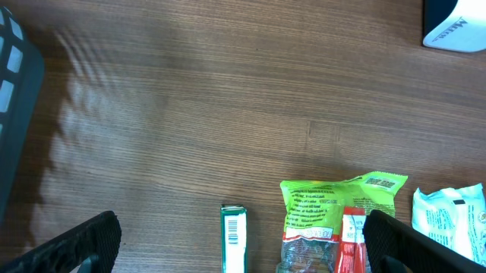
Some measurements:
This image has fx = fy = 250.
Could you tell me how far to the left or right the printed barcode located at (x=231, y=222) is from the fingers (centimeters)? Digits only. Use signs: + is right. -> -1
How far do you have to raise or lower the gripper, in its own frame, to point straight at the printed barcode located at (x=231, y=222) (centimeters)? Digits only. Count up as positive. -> -10
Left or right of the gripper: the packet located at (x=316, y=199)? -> right
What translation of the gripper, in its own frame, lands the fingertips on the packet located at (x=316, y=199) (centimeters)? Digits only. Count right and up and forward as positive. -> (7, -9, 12)
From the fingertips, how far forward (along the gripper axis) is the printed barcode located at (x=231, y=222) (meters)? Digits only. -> 0.10
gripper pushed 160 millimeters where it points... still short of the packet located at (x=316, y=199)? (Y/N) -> N.
